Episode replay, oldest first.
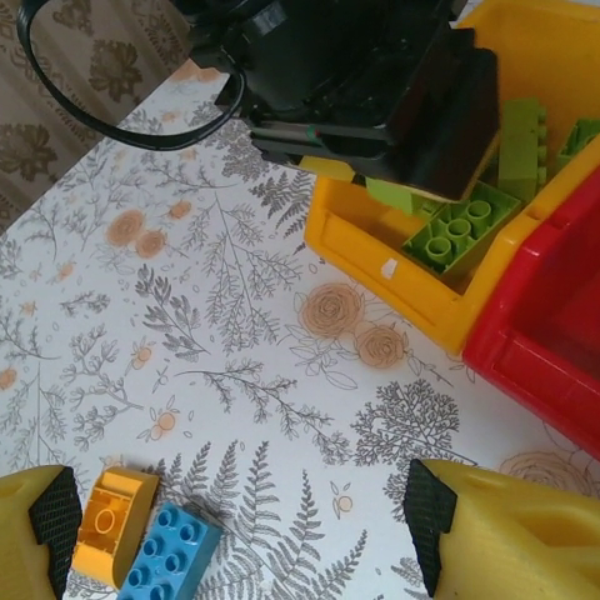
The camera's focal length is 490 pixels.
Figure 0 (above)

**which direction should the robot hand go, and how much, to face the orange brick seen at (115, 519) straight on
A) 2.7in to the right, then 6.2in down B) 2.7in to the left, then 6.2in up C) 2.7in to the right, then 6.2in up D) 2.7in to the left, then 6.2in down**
D)

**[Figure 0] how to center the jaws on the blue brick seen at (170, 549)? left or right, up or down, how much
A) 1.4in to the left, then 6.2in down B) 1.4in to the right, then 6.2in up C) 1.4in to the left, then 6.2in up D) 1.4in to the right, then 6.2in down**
A)

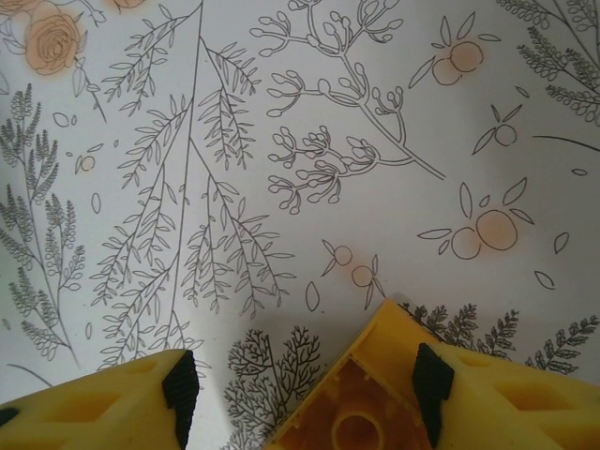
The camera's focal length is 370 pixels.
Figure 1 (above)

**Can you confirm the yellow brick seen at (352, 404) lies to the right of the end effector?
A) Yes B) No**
A)

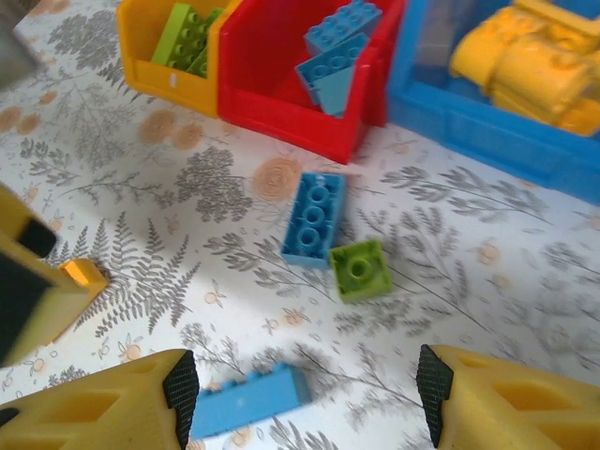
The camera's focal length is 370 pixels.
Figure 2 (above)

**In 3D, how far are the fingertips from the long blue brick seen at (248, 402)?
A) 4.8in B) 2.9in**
A)

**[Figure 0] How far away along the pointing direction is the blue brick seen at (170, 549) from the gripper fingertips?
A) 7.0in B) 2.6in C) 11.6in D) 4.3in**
D)

